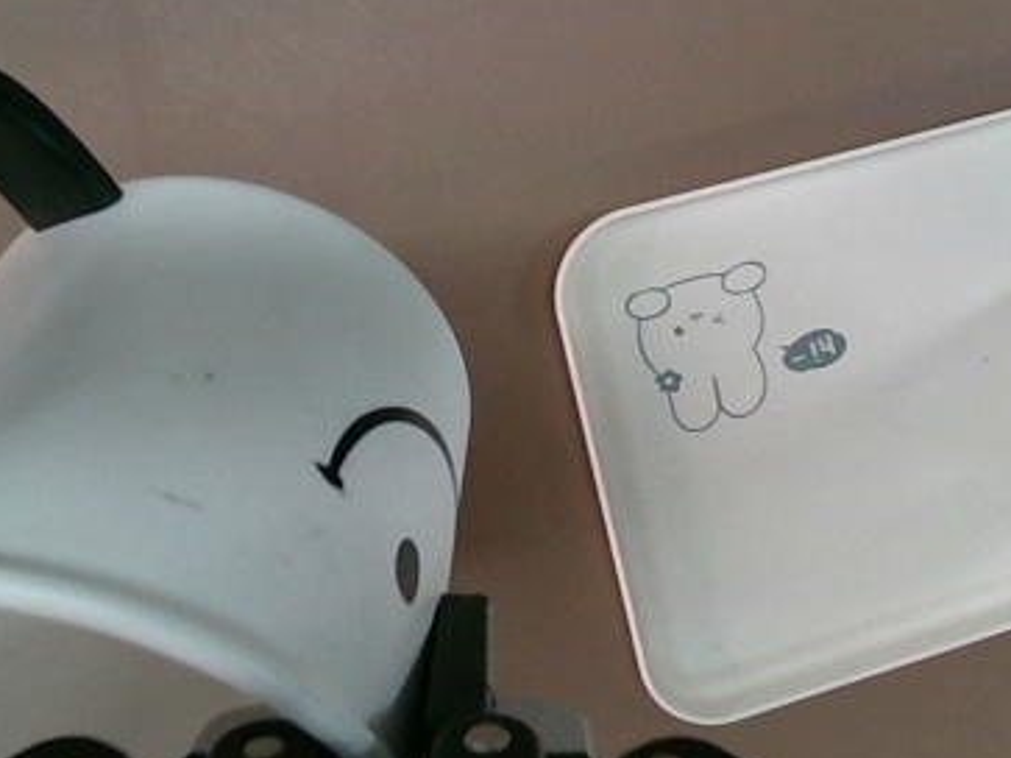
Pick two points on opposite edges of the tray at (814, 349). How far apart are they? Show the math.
True span ~ 21.8 cm
Edge pixels: (876, 150), (1001, 630)
Span in the image = sqrt((1001 - 876)**2 + (630 - 150)**2) = 496 px
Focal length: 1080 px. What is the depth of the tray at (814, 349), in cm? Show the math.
Distance from the camera = focal length * true span / span in the image = 1080 * 21.8 / 496 = 47.5 cm
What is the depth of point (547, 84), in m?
0.415
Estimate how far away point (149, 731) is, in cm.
18.6
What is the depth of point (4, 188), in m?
0.152
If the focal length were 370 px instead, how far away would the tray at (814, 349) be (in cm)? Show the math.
Distance from the camera = focal length * true span / span in the image = 370 * 21.8 / 496 = 16.3 cm
